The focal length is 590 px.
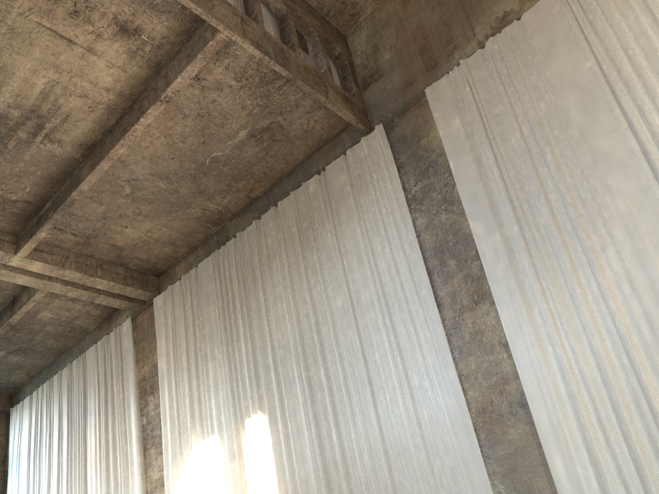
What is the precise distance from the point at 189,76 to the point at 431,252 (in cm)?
488

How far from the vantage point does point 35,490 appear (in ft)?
54.8

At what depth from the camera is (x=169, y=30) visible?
32.2 feet

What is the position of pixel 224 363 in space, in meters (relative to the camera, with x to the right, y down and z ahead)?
(-2.29, 2.53, 12.49)

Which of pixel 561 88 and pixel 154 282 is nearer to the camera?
pixel 561 88

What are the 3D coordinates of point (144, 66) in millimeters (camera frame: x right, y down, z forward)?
(-3084, -2976, 10266)

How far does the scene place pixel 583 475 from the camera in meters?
7.05

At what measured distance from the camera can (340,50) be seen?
41.4 ft

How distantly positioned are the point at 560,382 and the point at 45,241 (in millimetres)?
11406

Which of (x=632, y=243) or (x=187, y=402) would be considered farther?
(x=187, y=402)

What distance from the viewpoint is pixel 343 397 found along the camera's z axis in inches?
395

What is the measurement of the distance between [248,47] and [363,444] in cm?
664

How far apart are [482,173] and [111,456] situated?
37.3 feet

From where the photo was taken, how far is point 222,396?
40.0 ft

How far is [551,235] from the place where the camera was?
8.38 m

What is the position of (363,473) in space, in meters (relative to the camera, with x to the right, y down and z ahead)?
(0.56, 3.71, 9.22)

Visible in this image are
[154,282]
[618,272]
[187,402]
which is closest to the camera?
[618,272]

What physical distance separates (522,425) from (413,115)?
595 centimetres

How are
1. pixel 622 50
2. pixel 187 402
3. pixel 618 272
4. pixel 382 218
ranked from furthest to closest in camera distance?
pixel 187 402
pixel 382 218
pixel 622 50
pixel 618 272

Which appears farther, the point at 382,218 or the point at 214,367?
the point at 214,367

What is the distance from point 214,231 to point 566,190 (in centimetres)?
857

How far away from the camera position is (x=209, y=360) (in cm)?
1286

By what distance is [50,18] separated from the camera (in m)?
9.27
